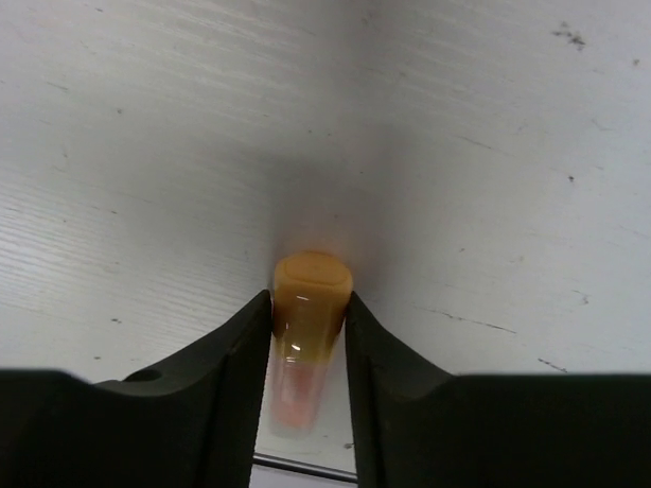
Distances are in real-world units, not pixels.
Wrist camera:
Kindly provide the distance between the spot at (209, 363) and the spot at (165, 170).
approx. 2.4 in

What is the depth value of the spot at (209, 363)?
approx. 3.3 in

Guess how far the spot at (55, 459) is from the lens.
approx. 1.4 in

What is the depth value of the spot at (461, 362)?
approx. 6.6 in

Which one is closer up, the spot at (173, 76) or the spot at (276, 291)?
the spot at (173, 76)

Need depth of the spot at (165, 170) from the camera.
approx. 4.7 in

